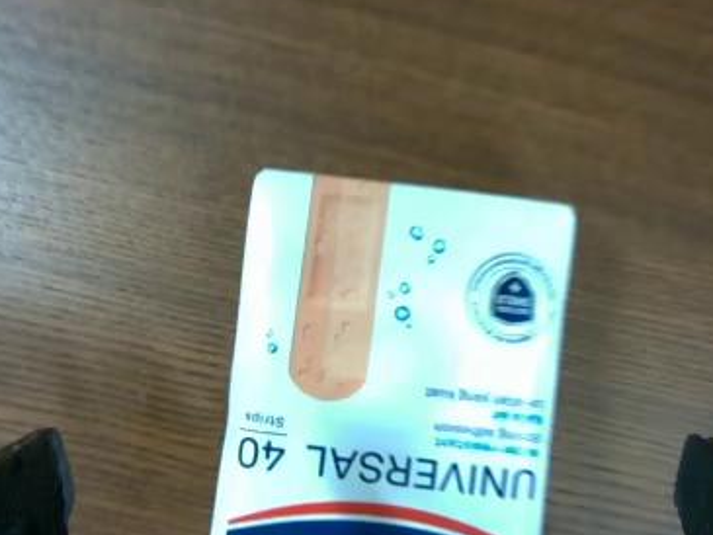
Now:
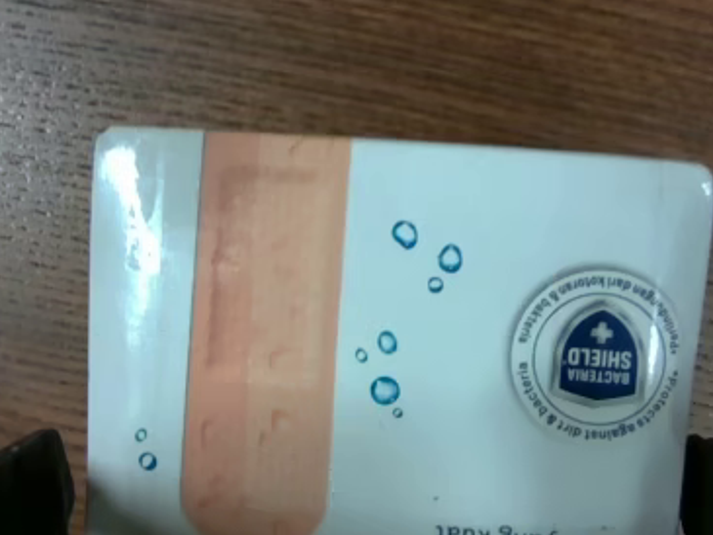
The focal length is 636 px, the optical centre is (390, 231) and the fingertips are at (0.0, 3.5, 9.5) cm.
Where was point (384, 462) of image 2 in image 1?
[400, 351]
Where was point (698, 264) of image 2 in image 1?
[565, 255]
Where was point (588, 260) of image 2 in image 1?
[509, 250]
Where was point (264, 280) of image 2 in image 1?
[342, 253]
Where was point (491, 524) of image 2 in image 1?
[455, 387]
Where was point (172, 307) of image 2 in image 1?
[291, 266]
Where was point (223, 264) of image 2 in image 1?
[321, 244]
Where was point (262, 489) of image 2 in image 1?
[334, 364]
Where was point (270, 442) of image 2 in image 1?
[340, 338]
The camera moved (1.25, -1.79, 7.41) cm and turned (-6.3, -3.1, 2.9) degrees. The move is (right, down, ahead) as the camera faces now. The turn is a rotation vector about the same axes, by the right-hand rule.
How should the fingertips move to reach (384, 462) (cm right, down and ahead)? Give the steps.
Same point in image 1: (400, 351)
Lens distortion: small
Corrected for the turn = (400, 351) rotated by (6.3, 3.1, -2.9) degrees = (438, 278)
Disparity in y = 278 - 462 = -184 px
Pixels from centre = 278 - 231 = 47 px
Depth = (focal length * move down - pixels from centre * move ahead) / disparity = (636 * (-1.79) - 47 * 7.41) / (-184) = (-1138.44 - 348.27) / (-184) = -1486.71 / (-184) = 8.1 cm
Right of the camera = (x - centre x) * depth / focal length = (384 - 390) * 8.1 / 636 = -0.1 cm
Down from the camera = (y - centre y) * depth / focal length = (462 - 231) * 8.1 / 636 = 2.9 cm
From the fingertips = (right, down, depth) - fingertips = (-0.1, 2.9, 8.1) - (0.0, 3.5, 9.5) = (-0.1, -0.6, -1.4) cm
If I closed now, would that point be between the fingertips? maybe
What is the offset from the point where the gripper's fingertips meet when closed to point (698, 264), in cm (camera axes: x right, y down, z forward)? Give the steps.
Same point in image 1: (565, 255)
Lens distortion: small
Corrected for the turn = (565, 255) rotated by (6.3, 3.1, -2.9) degrees = (602, 175)
Disparity in x = 602 - 698 = -96 px
Pixels from centre = 602 - 390 = 212 px
Depth = (focal length * move right - pixels from centre * move ahead) / disparity = (636 * 1.25 - 212 * 7.41) / (-96) = (795 - 1570.92) / (-96) = -775.92 / (-96) = 8.1 cm
Right of the camera = (x - centre x) * depth / focal length = (698 - 390) * 8.1 / 636 = 3.9 cm
Down from the camera = (y - centre y) * depth / focal length = (264 - 231) * 8.1 / 636 = 0.4 cm
From the fingertips = (right, down, depth) - fingertips = (3.9, 0.4, 8.1) - (0.0, 3.5, 9.5) = (3.9, -3.1, -1.4) cm
If I closed now, would that point be between the fingertips? no
